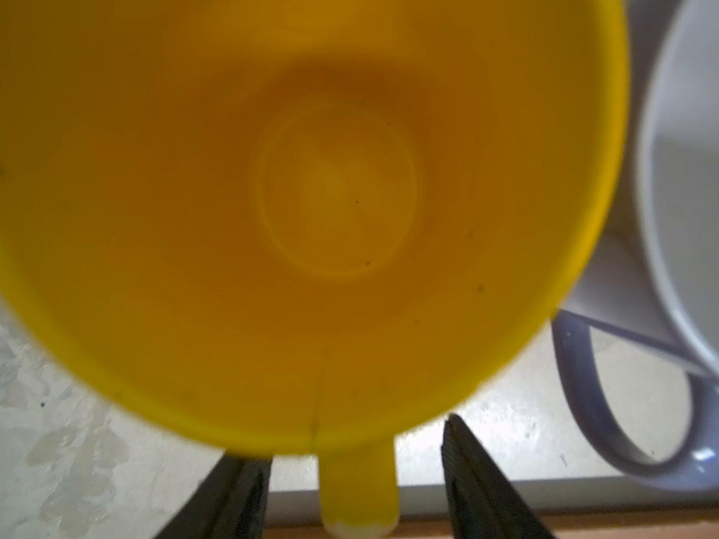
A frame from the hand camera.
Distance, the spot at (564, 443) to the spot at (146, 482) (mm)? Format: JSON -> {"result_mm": 202}
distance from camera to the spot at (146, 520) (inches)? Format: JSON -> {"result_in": 6.0}
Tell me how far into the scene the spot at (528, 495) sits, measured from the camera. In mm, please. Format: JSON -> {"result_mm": 149}
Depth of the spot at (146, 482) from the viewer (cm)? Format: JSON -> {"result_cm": 15.1}
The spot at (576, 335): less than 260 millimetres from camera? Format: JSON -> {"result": true}
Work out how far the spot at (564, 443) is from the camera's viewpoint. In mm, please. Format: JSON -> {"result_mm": 145}
